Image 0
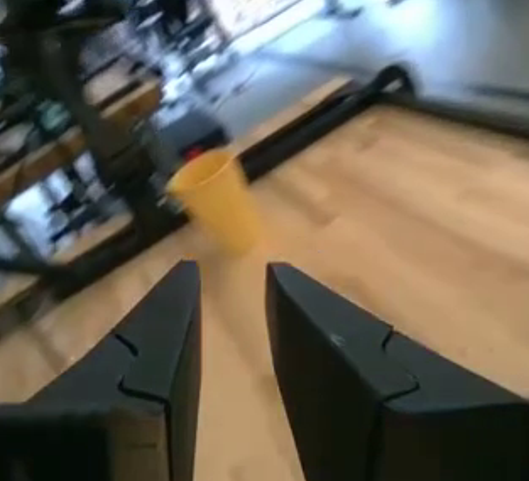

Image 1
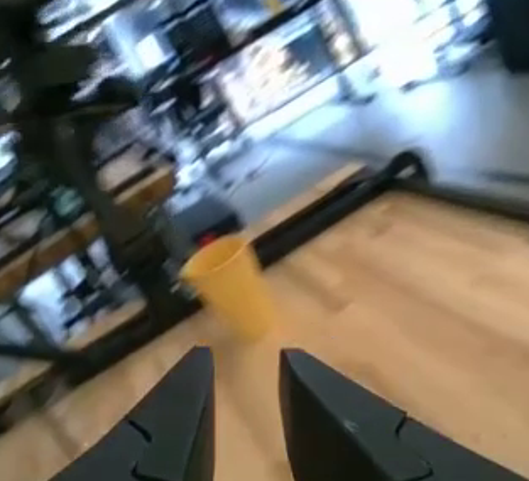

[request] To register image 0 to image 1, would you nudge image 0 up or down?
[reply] down
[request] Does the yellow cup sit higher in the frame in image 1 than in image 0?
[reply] no
